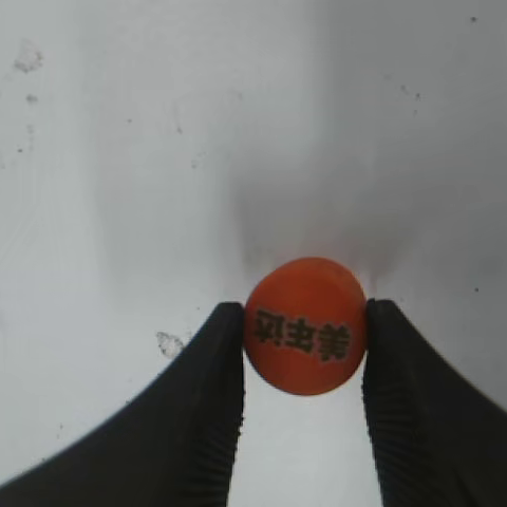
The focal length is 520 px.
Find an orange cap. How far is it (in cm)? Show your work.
Position in the image: (306, 324)
Edges: (305, 258), (305, 395)
Apparent span = 395 - 258 = 137 px
Actual span: about 3.0 cm
Distance from the camera = focal length * actual span / apparent span = 520 * 3.0 / 137 = 11.4 cm
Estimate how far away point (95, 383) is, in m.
0.15
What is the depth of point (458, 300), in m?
0.13
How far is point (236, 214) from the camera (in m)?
0.13
